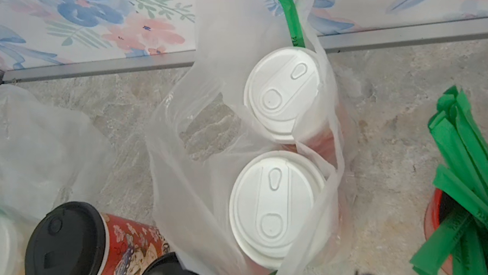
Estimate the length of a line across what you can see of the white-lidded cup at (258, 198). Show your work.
Physical span ≈ 6.8 cm
Opposite edges: (233, 185), (303, 222)
Span in the image = √((303 - 233)² + (222 - 185)²) = 79 px
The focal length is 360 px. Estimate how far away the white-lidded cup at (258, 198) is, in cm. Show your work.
Depth = focal length × physical span / span in the image = 360 × 6.8 / 79 = 31.0 cm
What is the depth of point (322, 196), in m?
0.28
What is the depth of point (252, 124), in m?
0.34
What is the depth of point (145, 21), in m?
0.59
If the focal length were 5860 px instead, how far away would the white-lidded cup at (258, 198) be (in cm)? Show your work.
Depth = focal length × physical span / span in the image = 5860 × 6.8 / 79 = 504.4 cm
